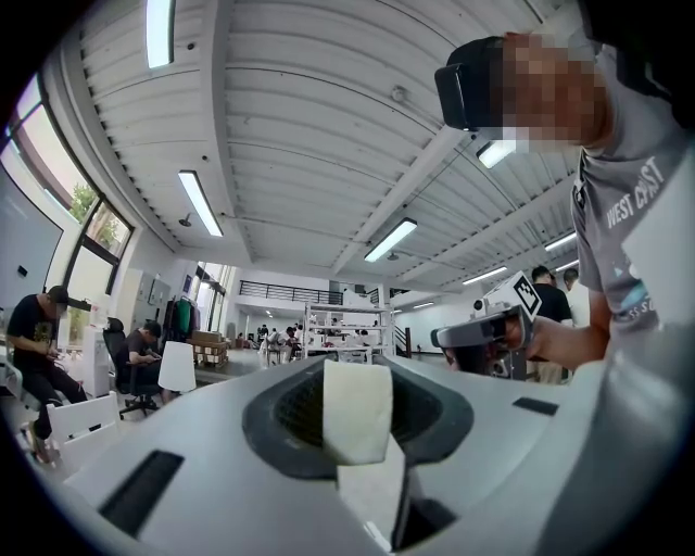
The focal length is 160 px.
### Taking the point at <439, 217> as the reference, how far behind it is the point at <351, 348> in depth? (Unit: m)
The depth gap between the point at <439, 217> and the farther point at <351, 348> is 0.91 m.

### Depth estimate for the point at <248, 237>, please. (Unit: m)
From the lens, the point at <248, 237> is about 2.72 m away.

### Given the point at <433, 205> and the point at <215, 240>, return the one farther from the camera.
In this photo, of the point at <433, 205> and the point at <215, 240>, the more distant one is the point at <215, 240>.

